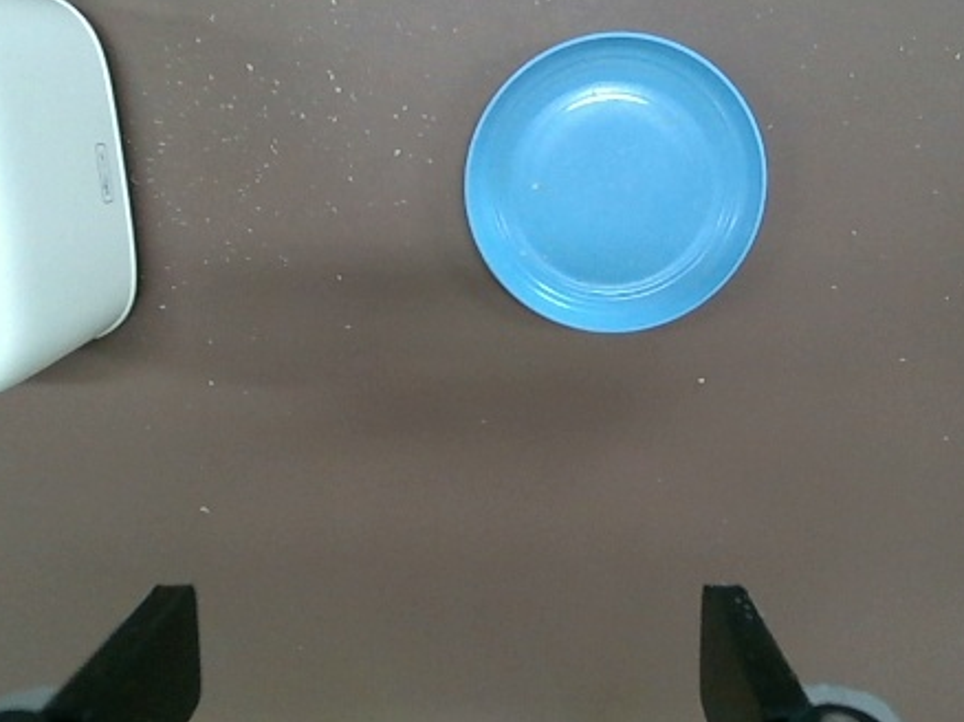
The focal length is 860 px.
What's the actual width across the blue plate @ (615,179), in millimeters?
About 198 millimeters, judging by the image.
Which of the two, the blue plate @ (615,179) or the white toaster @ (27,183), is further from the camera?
The blue plate is the more distant one.
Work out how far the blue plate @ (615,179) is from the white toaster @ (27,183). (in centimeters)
35.1 centimeters or so.
